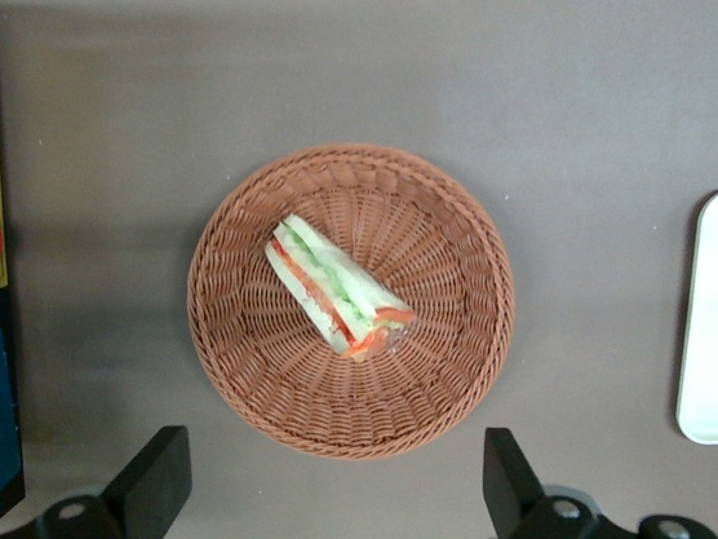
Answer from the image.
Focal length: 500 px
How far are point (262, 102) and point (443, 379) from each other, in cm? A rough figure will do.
32 centimetres
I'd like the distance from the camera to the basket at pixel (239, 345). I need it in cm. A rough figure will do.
50 centimetres
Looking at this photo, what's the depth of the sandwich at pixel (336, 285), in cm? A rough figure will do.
40 centimetres
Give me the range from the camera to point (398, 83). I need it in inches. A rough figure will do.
18 inches
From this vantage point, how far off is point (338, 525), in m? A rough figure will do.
0.56 metres
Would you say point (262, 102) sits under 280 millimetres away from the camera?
No
